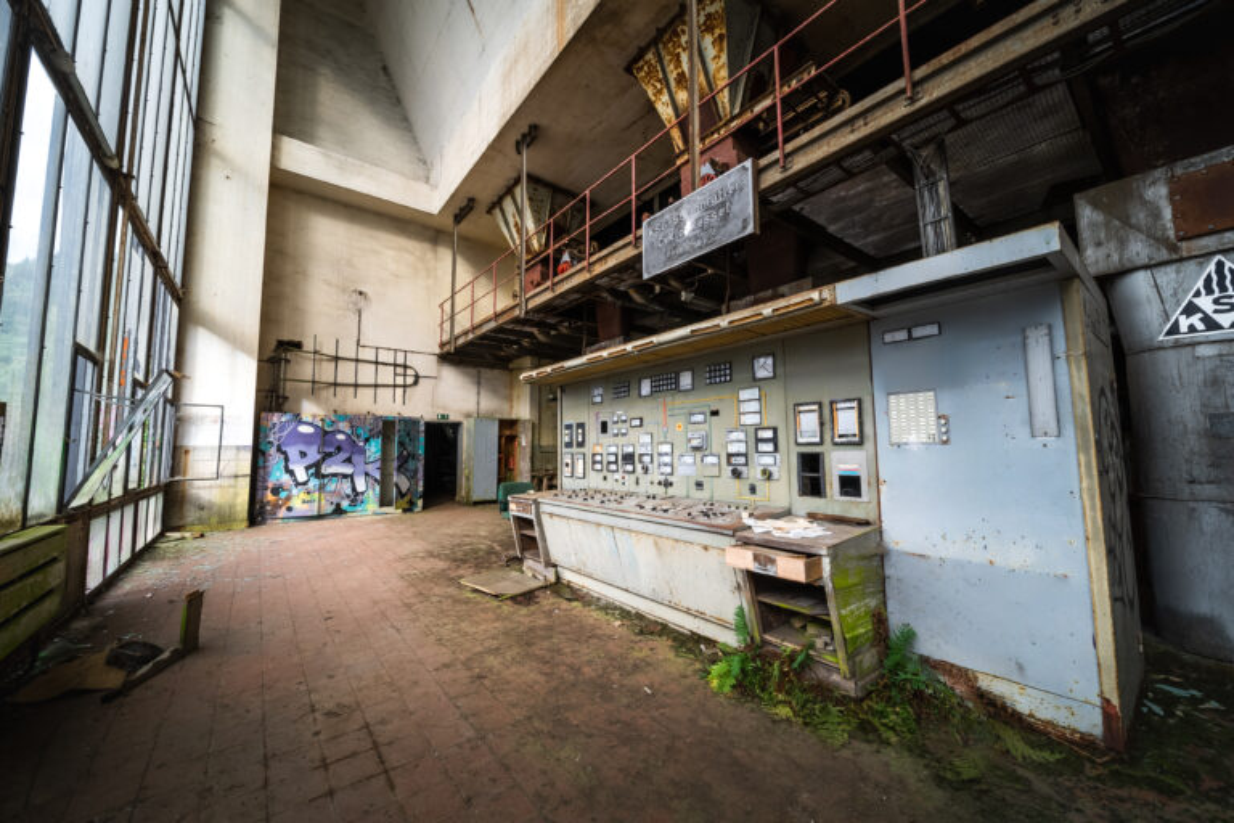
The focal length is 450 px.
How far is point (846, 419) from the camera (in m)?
3.665
